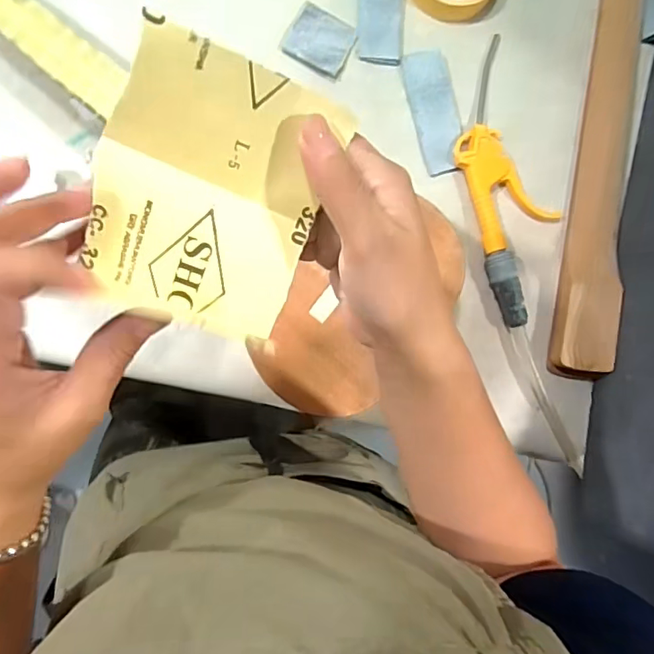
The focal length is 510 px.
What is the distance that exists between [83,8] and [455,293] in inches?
16.78

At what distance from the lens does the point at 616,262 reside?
52.2 cm

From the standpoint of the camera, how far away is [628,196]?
0.538 metres

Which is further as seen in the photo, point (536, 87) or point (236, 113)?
point (536, 87)

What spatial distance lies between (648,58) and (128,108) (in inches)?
23.10

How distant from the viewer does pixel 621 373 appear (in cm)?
51.1

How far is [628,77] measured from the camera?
0.540 meters

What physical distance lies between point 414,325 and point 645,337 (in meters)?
0.375

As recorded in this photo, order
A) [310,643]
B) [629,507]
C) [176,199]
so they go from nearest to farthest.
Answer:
1. [310,643]
2. [176,199]
3. [629,507]

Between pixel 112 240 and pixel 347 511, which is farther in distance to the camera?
pixel 347 511

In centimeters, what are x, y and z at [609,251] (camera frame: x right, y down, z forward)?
(28.5, -7.6, 52.2)

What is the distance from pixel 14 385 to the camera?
0.190m

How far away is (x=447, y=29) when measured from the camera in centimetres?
53.6

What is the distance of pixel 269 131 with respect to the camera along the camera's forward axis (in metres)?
0.209

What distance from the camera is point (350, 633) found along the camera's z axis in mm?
179

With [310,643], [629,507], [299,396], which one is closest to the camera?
[310,643]

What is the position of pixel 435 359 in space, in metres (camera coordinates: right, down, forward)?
(0.051, 0.015, 0.240)

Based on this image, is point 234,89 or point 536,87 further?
point 536,87

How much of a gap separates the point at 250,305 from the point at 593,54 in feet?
1.714

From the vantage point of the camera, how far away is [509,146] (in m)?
0.534

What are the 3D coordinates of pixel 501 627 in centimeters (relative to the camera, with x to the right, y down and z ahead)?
(6.8, 11.7, 19.6)

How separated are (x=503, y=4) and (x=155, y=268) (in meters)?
0.502

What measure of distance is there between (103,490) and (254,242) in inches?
16.93
